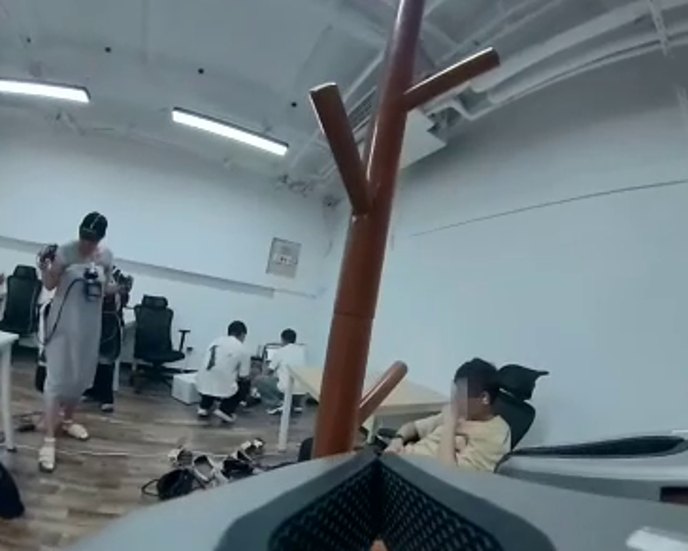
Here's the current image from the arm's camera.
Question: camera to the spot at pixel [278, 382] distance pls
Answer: 3.27 meters

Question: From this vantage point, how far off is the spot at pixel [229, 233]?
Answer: 4.14 meters

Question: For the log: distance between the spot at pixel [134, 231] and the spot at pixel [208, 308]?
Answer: 1.47 meters

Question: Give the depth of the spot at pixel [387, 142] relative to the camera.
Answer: 0.22 meters

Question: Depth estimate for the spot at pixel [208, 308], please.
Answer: 3.97 meters

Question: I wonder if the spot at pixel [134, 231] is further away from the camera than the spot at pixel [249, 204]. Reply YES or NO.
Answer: NO

